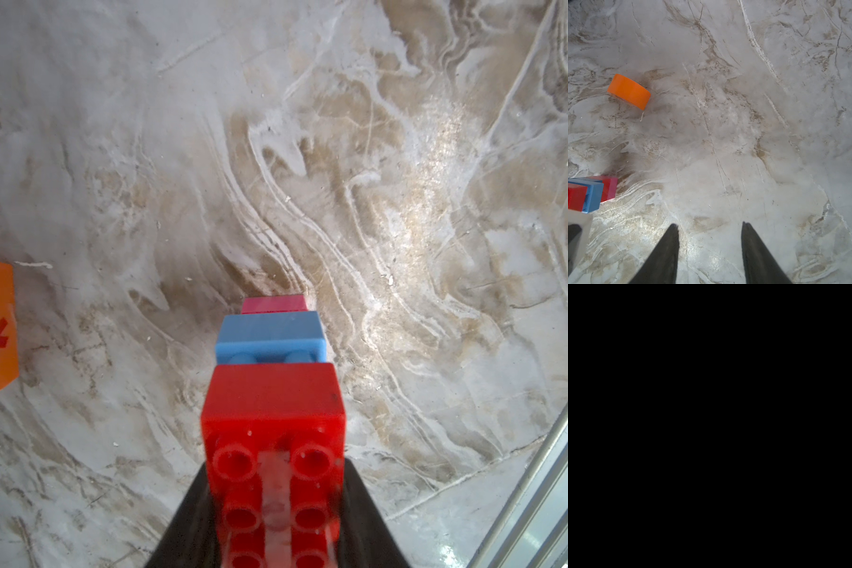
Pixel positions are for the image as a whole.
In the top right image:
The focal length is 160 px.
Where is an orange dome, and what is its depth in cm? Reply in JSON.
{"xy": [630, 92], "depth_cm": 25.7}
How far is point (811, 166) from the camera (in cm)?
26.8
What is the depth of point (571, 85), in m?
0.296
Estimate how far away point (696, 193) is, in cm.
26.6
